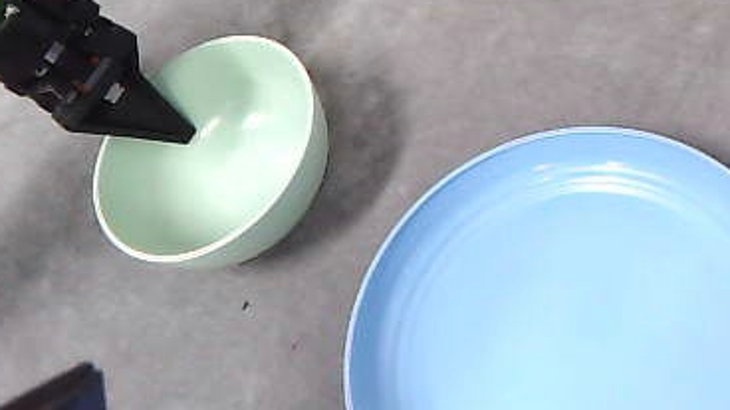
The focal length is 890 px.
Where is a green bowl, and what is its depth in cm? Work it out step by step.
Pixel: (207, 203)
Edges: (143, 258), (294, 57)
Size in the image = √((294 − 143)² + (258 − 57)²) = 251 px
True size ≈ 13.2 cm
Depth = focal length × true size ÷ size in the image = 890 × 13.2 ÷ 251 = 46.8 cm
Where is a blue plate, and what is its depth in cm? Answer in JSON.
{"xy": [572, 315], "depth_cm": 39.5}
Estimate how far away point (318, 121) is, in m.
0.46
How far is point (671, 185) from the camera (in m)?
0.40
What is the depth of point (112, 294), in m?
0.52
